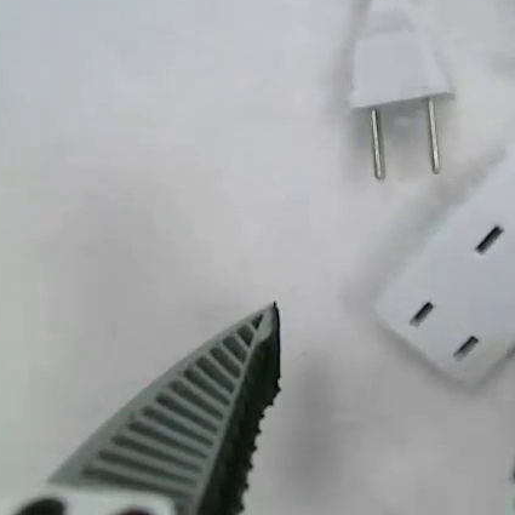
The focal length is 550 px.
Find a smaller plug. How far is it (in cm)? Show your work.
Location: (399, 69)
Opposite edges: (354, 70), (430, 46)
Span in the image = √((430 - 354)² + (70 - 46)²) = 80 px
Physical span ≈ 1.5 cm
Distance from the camera = focal length × physical span / span in the image = 550 × 1.5 / 80 = 10.3 cm
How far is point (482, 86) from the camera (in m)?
0.113
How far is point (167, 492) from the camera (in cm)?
8.1
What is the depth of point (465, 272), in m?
0.121
